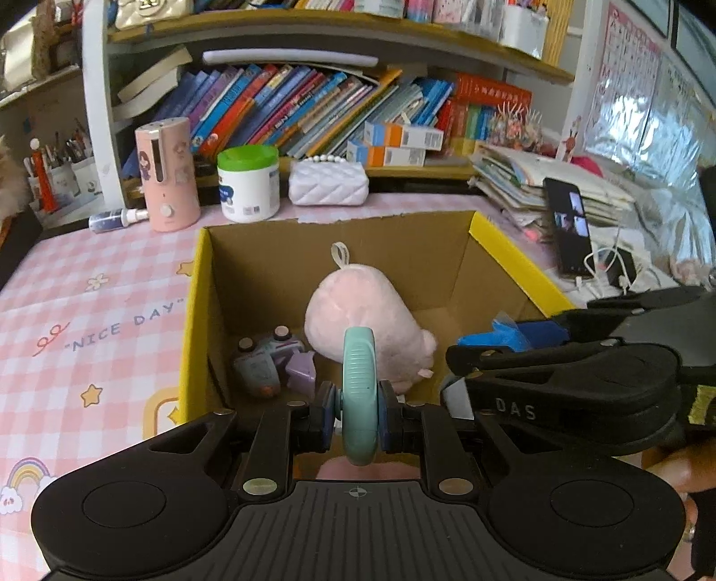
**Which one is closer up, point <551, 387> or point <222, 165>?**
point <551, 387>

**Figure out whether point <504, 65> or point <637, 425> is nearer the camera.**
point <637, 425>

**At what distance from the camera does point <374, 419> appear? I need it in cm. Just the number.**
12.2

**Find the depth of point <353, 64>. I need it in cm. Just the number.**
48.7

**What's the distance between point <551, 387> and point <222, 165>? I need it in cm. Just the number.**
46.5

**How far is point <637, 425> to point <353, 64>? I need it in cm. Just the number.**
64.1

**Looking at this photo, what's the depth of point <144, 226>? I need it in cm. Just the number.**
44.7

